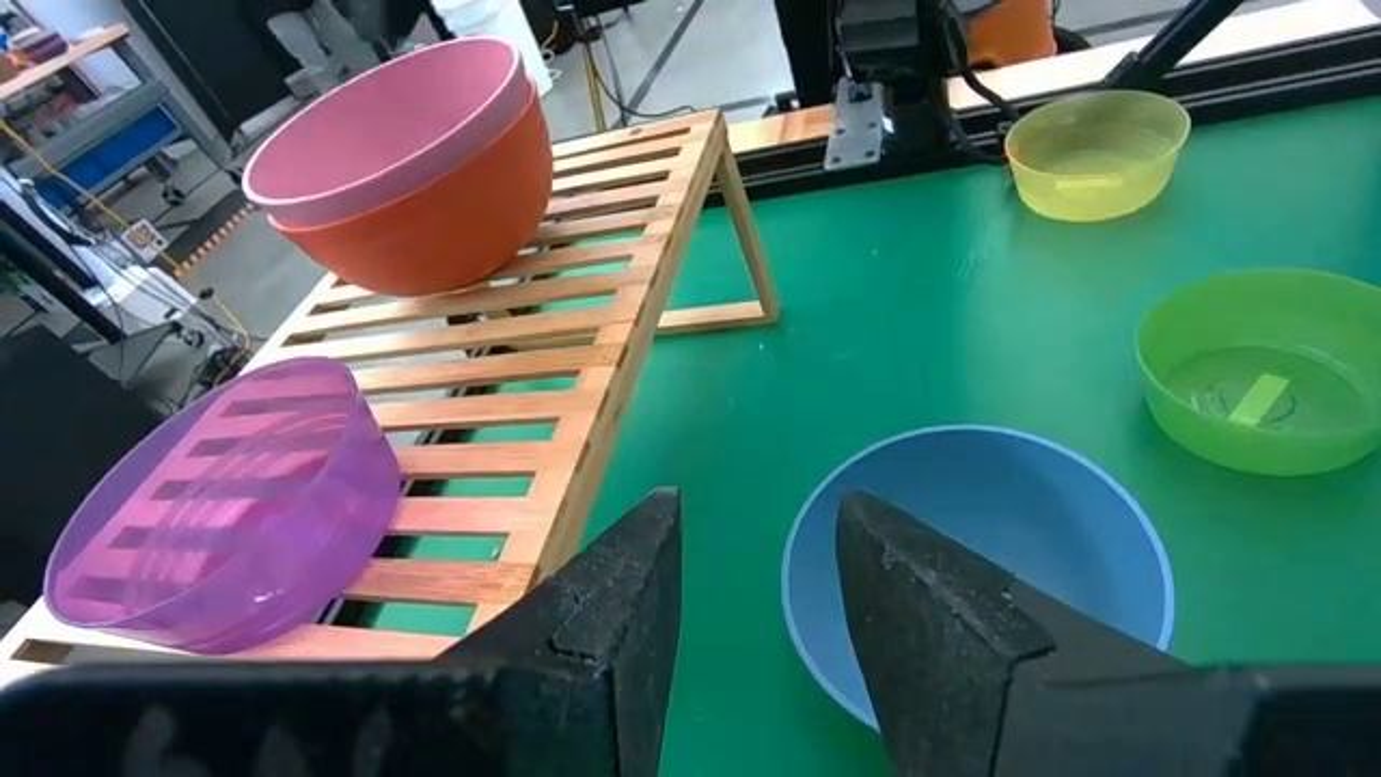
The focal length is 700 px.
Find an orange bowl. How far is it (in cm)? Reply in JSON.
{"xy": [428, 244], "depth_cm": 33.0}
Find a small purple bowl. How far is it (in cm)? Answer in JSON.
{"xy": [223, 532], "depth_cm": 29.1}
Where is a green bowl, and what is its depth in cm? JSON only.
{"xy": [1259, 342], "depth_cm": 39.3}
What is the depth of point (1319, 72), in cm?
54.1
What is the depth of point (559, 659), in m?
0.058
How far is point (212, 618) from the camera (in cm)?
21.9
